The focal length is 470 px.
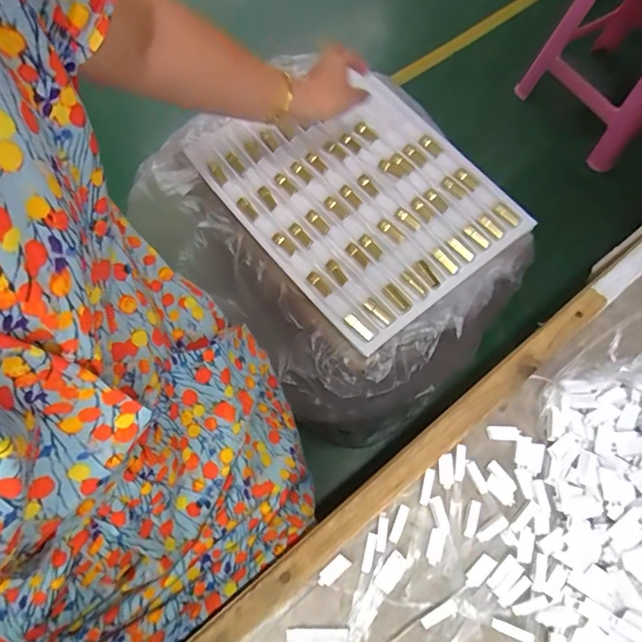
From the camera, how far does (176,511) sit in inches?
15.46

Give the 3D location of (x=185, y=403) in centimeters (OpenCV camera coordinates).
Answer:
(-11.6, 7.1, 40.3)

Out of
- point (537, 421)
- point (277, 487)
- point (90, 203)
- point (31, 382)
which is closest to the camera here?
point (31, 382)

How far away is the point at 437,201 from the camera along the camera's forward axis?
667 mm

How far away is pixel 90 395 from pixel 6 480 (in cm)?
5.7

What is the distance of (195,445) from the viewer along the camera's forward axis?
410 millimetres

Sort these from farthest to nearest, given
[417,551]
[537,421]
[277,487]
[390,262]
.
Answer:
[390,262] > [277,487] > [537,421] > [417,551]

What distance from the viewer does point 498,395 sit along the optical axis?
0.36 m

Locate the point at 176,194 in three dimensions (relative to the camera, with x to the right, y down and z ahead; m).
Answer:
(-0.207, -0.181, 0.668)

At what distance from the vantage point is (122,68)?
400 millimetres

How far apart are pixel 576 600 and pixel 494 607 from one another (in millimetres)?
53

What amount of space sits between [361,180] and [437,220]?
12.2cm

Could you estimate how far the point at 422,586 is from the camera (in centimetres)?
33.0

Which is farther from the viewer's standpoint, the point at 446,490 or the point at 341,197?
the point at 341,197

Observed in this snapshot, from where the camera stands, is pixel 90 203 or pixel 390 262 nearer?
pixel 90 203

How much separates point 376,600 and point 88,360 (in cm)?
24.8

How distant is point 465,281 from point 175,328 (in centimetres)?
39.1

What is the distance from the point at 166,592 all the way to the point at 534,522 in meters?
0.30

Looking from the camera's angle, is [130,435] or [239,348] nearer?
[130,435]

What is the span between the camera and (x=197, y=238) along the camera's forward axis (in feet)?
2.17

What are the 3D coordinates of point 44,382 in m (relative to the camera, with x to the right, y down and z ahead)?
(-0.141, 0.031, 0.239)

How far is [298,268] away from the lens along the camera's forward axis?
62.6 centimetres

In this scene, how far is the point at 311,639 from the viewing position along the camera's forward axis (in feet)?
1.03
